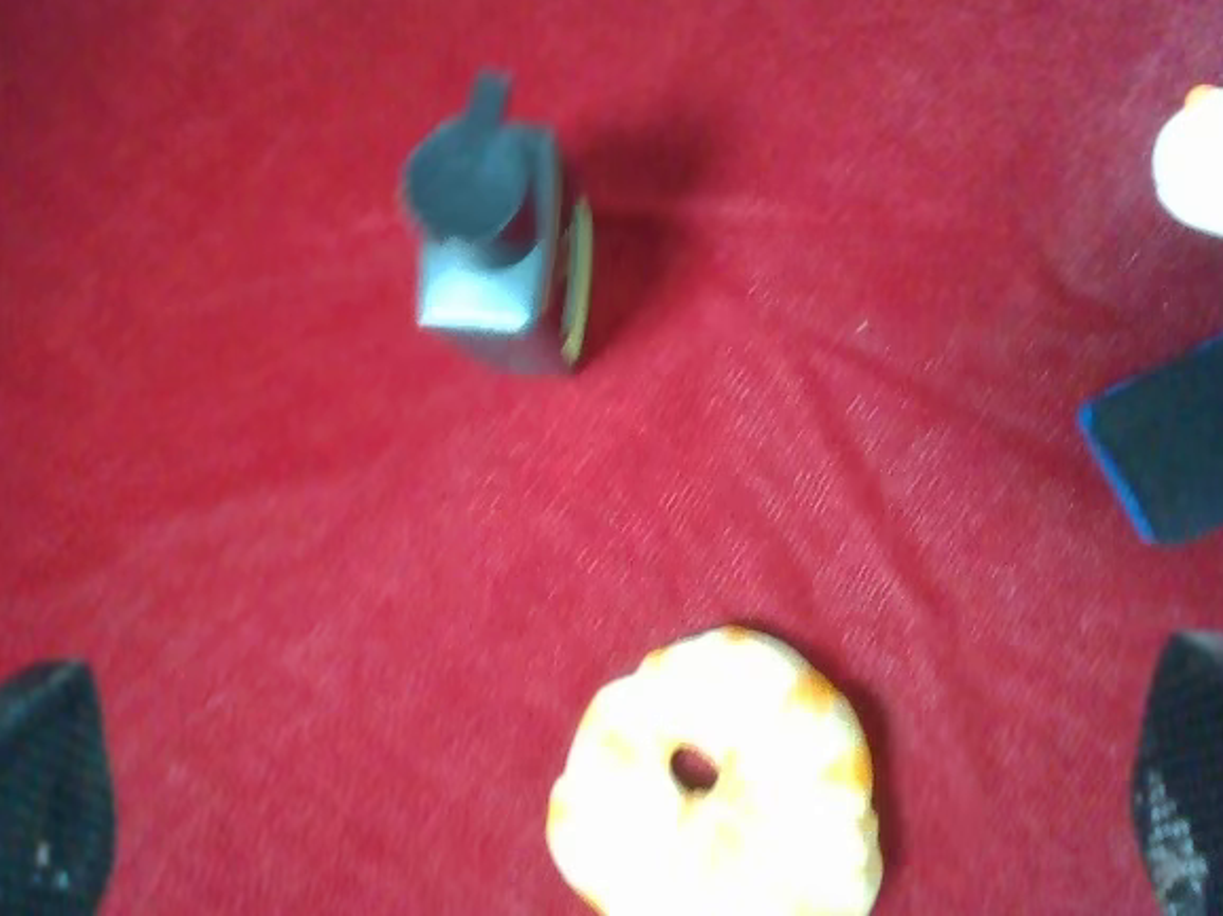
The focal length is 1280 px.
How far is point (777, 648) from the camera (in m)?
0.43
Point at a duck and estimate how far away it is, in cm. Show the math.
Position in the image: (1205, 161)
Edge pixels: (1201, 85), (1201, 231)
Size in the image = 231 - 85 = 146 px
Physical size ≈ 4.9 cm
Distance from the camera = focal length * physical size / size in the image = 1280 * 4.9 / 146 = 43.0 cm
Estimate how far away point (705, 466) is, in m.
0.45
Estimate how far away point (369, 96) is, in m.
0.46
